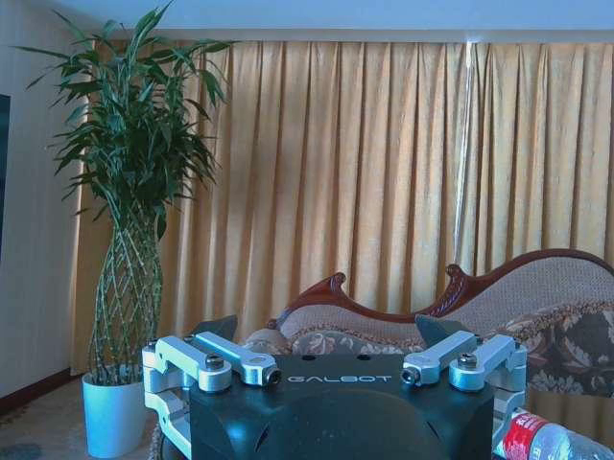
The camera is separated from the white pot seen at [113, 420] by 1.73 metres.
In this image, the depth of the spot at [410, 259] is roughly 2.39 metres.
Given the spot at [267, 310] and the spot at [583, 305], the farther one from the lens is the spot at [267, 310].
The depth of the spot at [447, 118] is 2.37 metres.
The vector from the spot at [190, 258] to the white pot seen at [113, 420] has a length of 1.06 metres.
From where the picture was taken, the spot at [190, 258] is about 2.51 metres away.
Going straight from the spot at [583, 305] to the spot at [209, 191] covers 2.13 metres.
